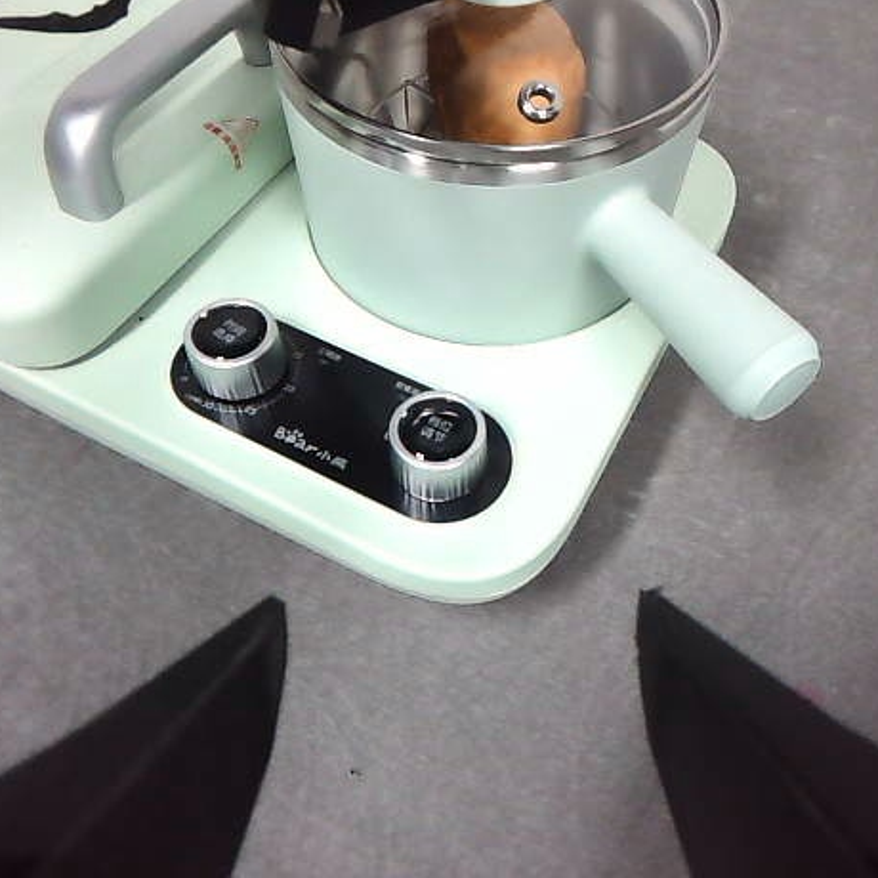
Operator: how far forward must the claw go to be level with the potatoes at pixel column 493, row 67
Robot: 21.8 cm.
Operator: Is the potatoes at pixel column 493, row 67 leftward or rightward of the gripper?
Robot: Right.
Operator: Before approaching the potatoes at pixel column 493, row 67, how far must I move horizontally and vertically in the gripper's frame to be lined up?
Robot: Right by 1.1 cm / up by 7.7 cm.
